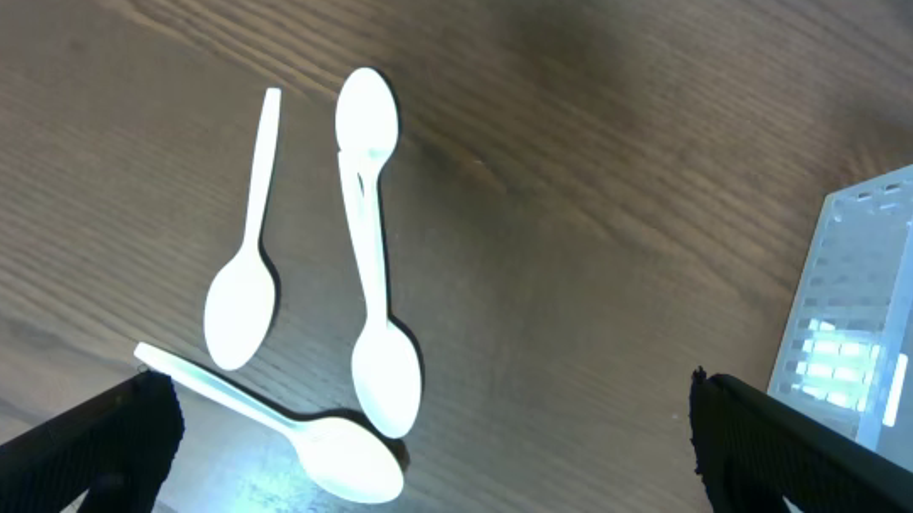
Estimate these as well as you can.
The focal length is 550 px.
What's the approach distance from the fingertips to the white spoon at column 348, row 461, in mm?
Roughly 143 mm.

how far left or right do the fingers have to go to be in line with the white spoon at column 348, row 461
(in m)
Left: 0.045 m.

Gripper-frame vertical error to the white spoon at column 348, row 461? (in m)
Down: 0.190 m.

